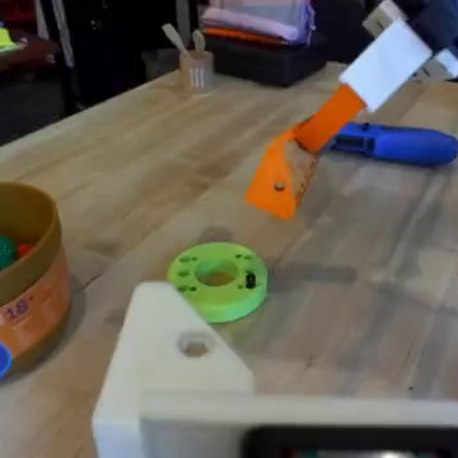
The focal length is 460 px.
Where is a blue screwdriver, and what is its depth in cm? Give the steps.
Position in the image: (410, 145)
Endpoints: (401, 162), (406, 127)
Size in pixels = sqrt((406 - 401)**2 + (162 - 127)**2) = 35 px
Real size ~ 4.5 cm
Distance from the camera = focal length * real size / size in pixels = 460 * 4.5 / 35 = 59.1 cm
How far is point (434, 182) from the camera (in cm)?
57.5
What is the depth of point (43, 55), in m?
1.515
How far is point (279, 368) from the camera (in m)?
0.355
